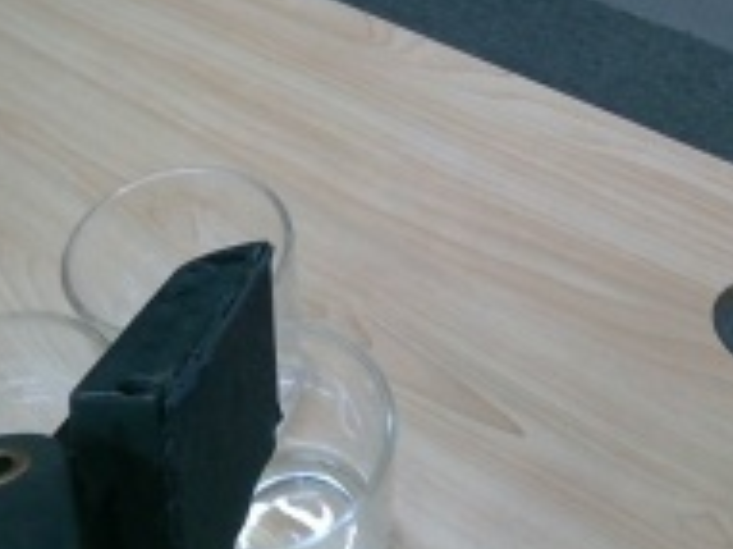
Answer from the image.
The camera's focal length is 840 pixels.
Which is further off, the spot at <504, 186> or the spot at <589, 362>?
Answer:
The spot at <504, 186>
Find the distance between the spot at <546, 435> and the spot at <673, 274>.
Answer:
About 10.1 centimeters
From where this photo was taken, how far away is the spot at <67, 324>?
Answer:
About 26.1 centimeters
